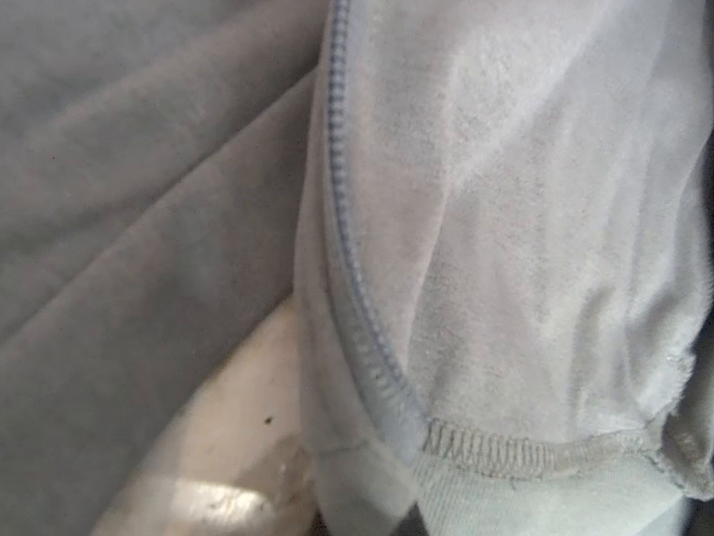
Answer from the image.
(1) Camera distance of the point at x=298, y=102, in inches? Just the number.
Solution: 3.1
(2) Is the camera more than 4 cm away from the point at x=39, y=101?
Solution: yes
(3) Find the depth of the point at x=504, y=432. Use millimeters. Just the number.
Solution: 109
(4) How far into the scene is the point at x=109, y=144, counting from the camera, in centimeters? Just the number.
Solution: 6.6
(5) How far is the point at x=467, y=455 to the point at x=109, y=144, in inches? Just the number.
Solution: 3.6
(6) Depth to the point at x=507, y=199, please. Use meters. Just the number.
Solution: 0.105
